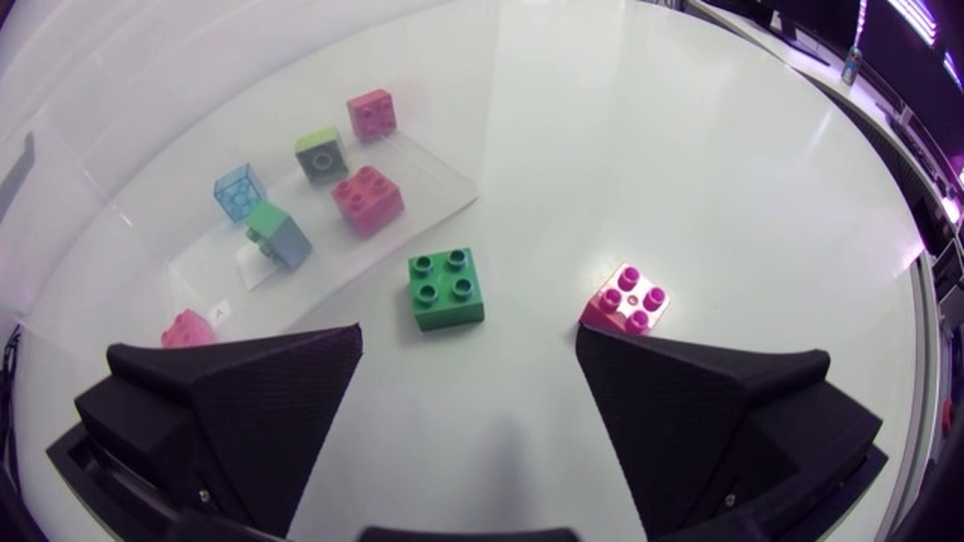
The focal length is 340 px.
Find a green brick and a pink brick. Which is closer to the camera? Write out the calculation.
Green brick: pixel (443, 280), depth: about 15.7 cm
Pink brick: pixel (369, 107), depth: about 11.7 cm
Compare the depths: 11.7 < 15.7
Answer: pink brick
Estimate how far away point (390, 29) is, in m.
0.096
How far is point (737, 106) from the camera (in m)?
0.285
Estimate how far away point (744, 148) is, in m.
0.237
